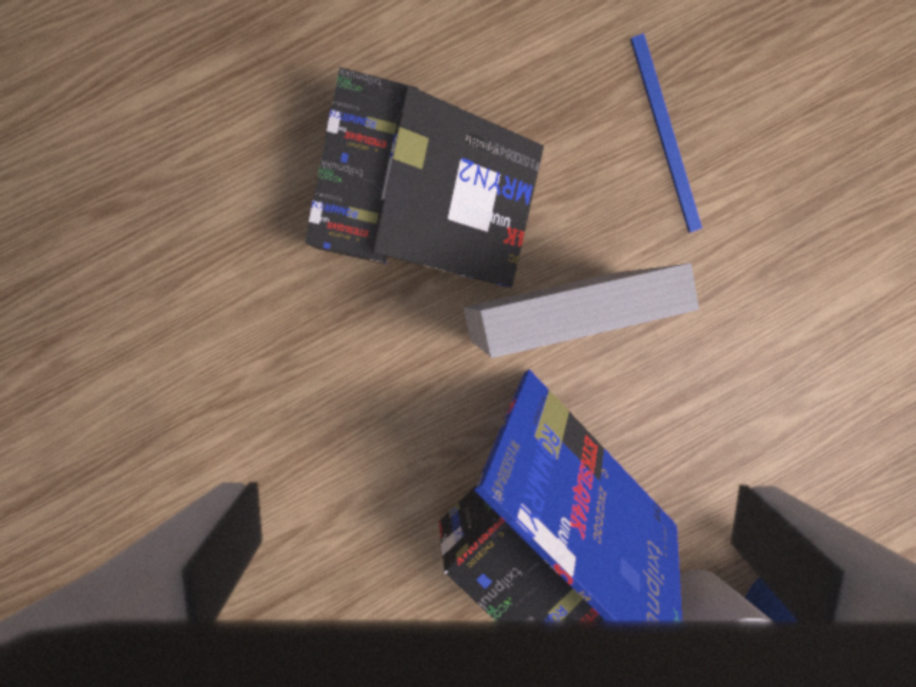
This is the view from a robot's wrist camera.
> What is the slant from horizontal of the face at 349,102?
Roughly 0°
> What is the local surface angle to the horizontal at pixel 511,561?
Roughly 0°
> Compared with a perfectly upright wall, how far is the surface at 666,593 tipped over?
Roughly 32°
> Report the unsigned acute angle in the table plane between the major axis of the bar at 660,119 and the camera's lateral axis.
Roughly 70°
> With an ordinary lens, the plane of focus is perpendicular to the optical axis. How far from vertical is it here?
Roughly 83°
